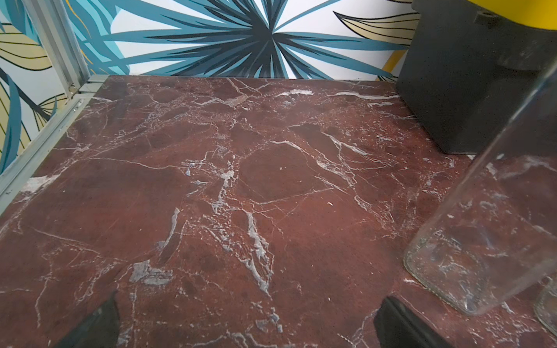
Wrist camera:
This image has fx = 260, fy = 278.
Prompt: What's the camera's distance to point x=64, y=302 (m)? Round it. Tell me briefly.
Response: 0.17 metres.

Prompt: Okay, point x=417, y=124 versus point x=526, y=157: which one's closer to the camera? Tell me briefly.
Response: It's point x=526, y=157.

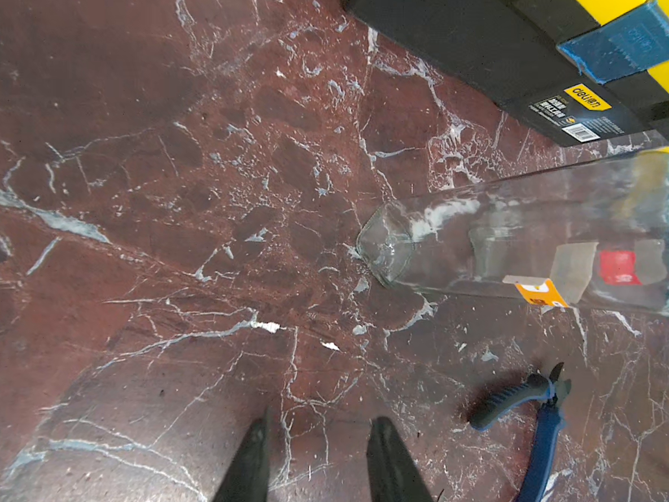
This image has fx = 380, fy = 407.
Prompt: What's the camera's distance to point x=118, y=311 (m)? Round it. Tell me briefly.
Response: 0.21 metres.

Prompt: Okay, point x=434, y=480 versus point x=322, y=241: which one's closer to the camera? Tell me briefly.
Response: It's point x=322, y=241.

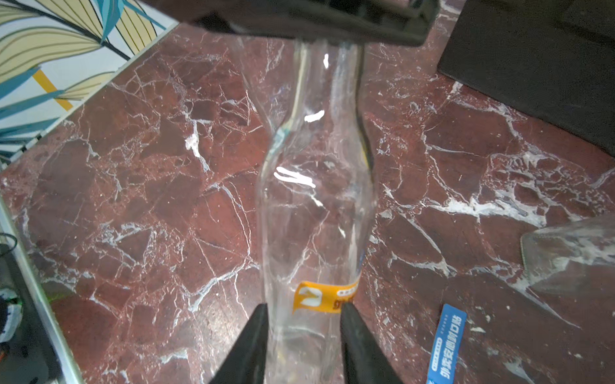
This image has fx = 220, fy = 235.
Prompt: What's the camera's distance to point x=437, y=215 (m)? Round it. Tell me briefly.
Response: 0.25 metres.

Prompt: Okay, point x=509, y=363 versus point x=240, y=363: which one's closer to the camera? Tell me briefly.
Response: It's point x=240, y=363.

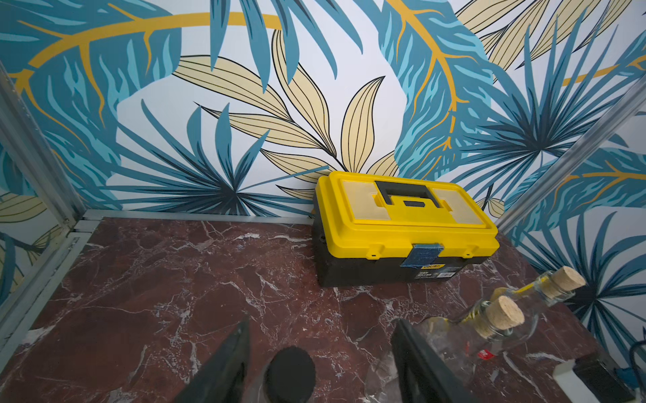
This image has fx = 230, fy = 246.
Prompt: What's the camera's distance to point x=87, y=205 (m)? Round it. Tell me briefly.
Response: 0.48 metres.

